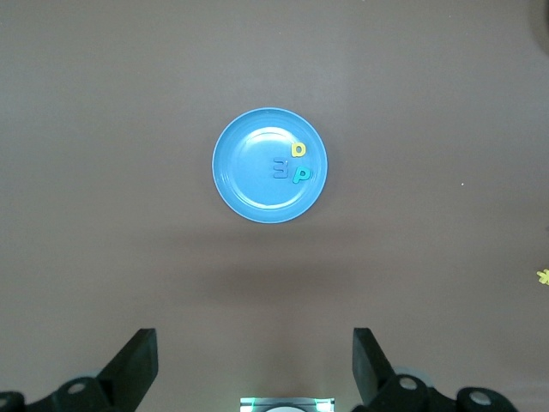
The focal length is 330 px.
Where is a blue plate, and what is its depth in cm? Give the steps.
Pixel: (269, 163)
Opposite edges: (229, 206), (310, 124)
Size in pixels = √((310 - 229)² + (206 - 124)²) = 115 px
Actual size ≈ 19.7 cm
Distance = focal length · actual size / size in pixels = 330 · 19.7 / 115 = 56.5 cm
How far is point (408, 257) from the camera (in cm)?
62.1
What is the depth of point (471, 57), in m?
0.559
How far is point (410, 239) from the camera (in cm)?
61.6
